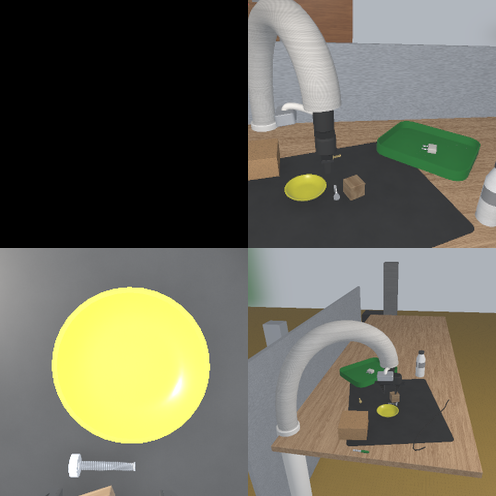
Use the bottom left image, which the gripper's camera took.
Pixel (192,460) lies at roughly 7 inches from the camera.
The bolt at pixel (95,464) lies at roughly 7 inches from the camera.
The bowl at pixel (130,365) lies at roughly 7 inches from the camera.
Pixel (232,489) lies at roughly 7 inches from the camera.
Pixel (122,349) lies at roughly 7 inches from the camera.
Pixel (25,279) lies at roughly 7 inches from the camera.
